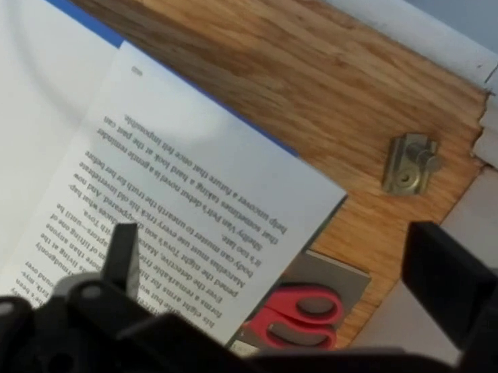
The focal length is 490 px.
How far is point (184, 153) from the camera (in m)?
0.178
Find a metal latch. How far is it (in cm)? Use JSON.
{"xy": [408, 170], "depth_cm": 26.9}
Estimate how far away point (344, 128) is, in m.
0.261
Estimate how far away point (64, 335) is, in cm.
11.2
